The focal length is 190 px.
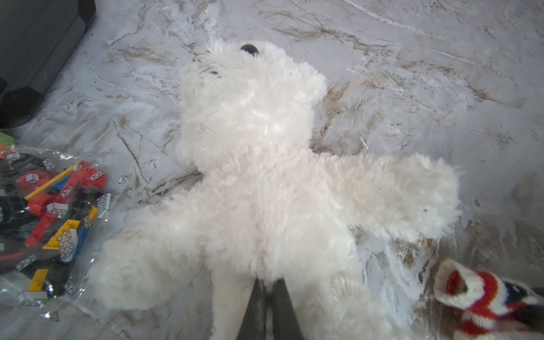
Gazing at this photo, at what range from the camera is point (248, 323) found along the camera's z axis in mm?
65

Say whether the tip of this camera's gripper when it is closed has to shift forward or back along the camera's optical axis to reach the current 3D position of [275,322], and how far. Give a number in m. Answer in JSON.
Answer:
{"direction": "back", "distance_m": 0.025}

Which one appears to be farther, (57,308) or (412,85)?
(412,85)

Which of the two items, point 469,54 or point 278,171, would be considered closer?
point 278,171

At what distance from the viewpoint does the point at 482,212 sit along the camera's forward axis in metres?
0.224

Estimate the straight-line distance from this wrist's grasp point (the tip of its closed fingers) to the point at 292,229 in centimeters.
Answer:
3.0

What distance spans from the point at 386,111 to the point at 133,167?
1.072 ft

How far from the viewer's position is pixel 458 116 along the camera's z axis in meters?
0.270

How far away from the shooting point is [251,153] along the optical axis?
11.7cm

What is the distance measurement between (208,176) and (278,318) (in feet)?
0.264

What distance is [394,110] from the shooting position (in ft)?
0.869

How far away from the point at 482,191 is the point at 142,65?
1.516ft

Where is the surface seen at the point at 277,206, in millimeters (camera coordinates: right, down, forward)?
(5, 14, 100)

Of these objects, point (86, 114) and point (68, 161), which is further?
point (86, 114)

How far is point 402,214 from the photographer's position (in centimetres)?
10.2

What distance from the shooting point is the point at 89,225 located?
181 mm

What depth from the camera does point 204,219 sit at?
106 mm

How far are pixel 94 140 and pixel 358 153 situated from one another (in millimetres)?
313

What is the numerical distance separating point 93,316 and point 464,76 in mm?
542

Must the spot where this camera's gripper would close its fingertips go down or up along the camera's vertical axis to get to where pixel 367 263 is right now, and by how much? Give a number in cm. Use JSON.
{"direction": "down", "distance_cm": 3.1}

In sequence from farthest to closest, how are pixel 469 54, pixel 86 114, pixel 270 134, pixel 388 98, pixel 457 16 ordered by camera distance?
pixel 457 16, pixel 469 54, pixel 388 98, pixel 86 114, pixel 270 134

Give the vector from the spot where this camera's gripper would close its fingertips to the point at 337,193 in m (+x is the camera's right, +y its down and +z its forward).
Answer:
(0.042, -0.043, 0.019)

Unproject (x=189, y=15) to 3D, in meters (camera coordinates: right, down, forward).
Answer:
(-0.123, -0.239, 0.298)

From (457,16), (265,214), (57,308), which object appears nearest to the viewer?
(265,214)

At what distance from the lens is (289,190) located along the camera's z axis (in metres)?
0.107

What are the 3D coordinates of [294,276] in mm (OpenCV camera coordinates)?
(12, 43, 89)

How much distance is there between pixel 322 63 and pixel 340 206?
0.248 m
